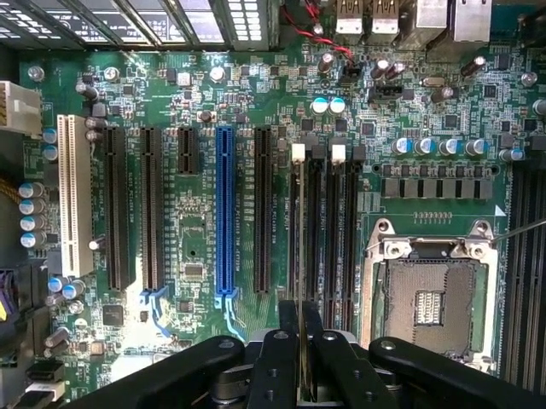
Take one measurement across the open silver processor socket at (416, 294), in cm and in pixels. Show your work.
Actual span ≈ 7.7 cm
Edge pixels: (363, 293), (496, 296)
Apparent span = sqrt((496 - 363)^2 + (296 - 293)^2) = 133 px
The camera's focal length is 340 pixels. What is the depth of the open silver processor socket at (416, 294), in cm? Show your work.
Depth = focal length * actual span / apparent span = 340 * 7.7 / 133 = 19.7 cm
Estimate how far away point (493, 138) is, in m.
0.185
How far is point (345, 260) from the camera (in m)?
0.189
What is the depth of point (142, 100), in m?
0.185
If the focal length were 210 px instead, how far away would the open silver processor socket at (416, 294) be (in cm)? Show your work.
Depth = focal length * actual span / apparent span = 210 * 7.7 / 133 = 12.2 cm
